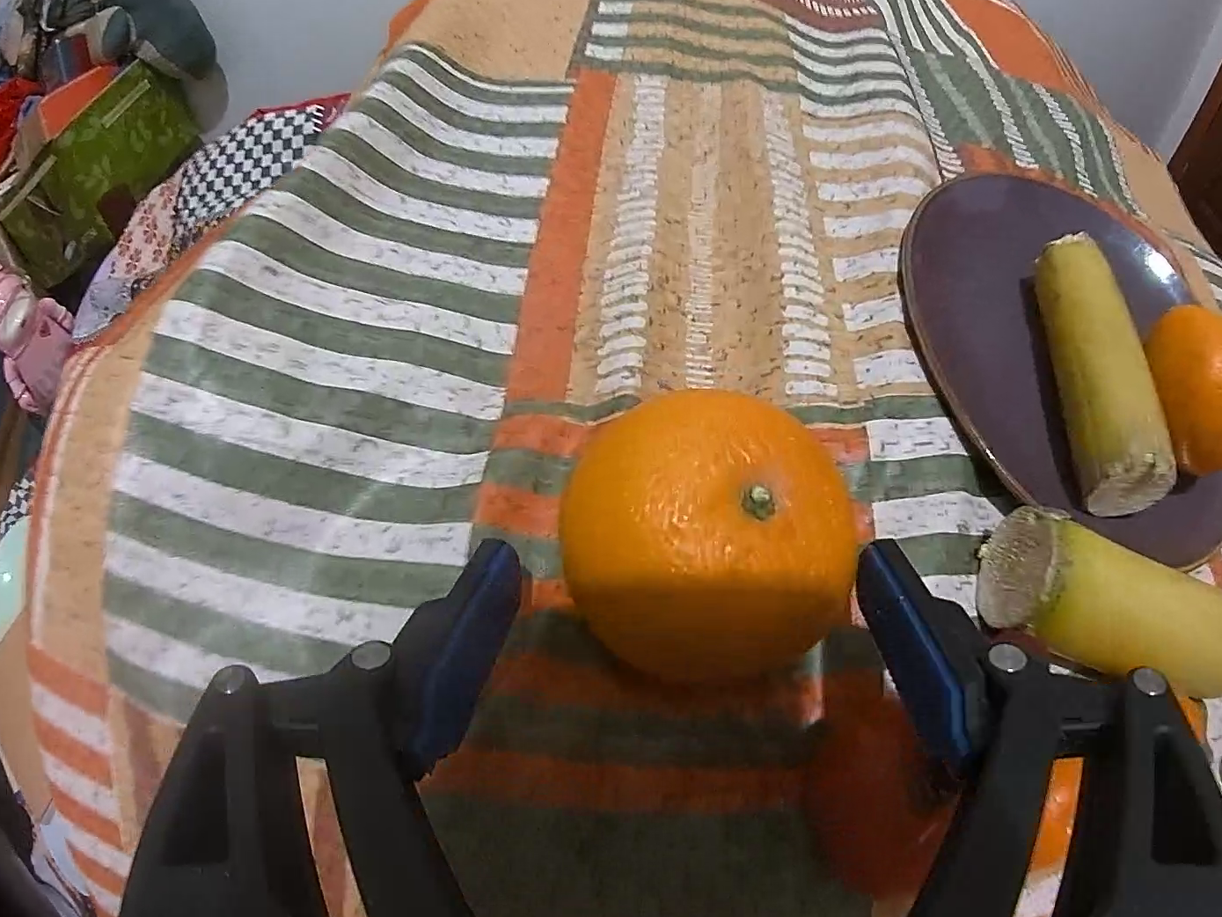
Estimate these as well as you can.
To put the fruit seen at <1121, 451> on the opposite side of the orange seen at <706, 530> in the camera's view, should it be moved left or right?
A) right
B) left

B)

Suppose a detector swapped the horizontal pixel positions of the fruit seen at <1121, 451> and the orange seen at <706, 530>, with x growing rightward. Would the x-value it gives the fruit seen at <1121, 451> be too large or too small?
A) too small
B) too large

A)

